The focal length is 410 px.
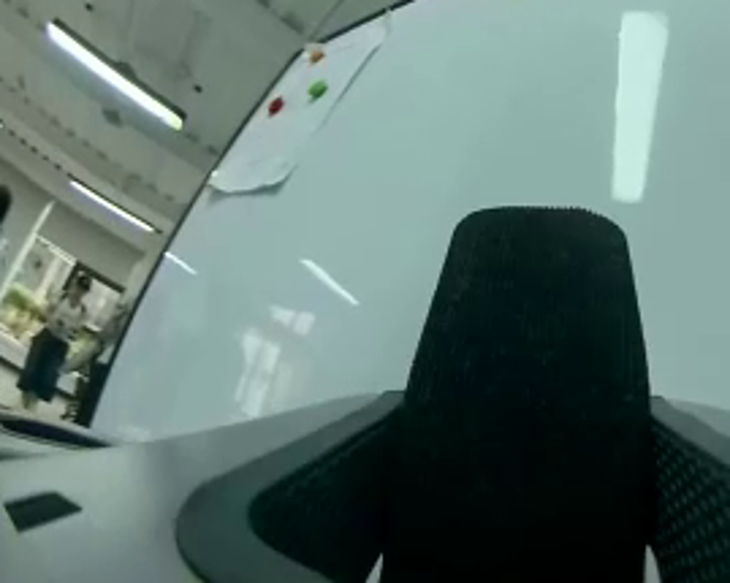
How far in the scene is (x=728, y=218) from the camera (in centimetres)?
12.4

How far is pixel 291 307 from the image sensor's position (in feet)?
1.007

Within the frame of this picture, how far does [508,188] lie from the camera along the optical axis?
0.218 metres

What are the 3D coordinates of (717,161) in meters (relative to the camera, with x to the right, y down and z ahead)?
(0.158, -0.055, 0.134)

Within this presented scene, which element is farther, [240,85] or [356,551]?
[240,85]

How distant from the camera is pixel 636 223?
15.5 centimetres

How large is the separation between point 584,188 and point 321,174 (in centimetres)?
25.1

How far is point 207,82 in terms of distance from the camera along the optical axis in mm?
2784

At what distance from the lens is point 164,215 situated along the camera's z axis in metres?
5.195

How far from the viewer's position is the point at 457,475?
0.302ft

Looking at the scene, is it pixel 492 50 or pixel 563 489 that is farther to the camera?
pixel 492 50

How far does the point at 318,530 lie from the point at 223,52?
295.2 centimetres

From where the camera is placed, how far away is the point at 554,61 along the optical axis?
0.786 feet

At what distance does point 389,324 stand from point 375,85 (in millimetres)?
284

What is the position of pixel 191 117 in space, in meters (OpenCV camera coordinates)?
(-1.487, -1.320, 3.286)

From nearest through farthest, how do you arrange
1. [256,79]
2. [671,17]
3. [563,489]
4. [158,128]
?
[563,489] < [671,17] < [256,79] < [158,128]

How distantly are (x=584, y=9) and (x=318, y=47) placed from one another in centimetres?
46.5

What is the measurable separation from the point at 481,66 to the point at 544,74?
7.1 cm

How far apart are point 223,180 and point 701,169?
525 millimetres

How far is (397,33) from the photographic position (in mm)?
450

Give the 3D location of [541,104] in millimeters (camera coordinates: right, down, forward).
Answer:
(109, -121, 230)

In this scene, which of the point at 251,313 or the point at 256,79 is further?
the point at 256,79

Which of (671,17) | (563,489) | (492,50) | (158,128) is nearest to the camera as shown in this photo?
(563,489)
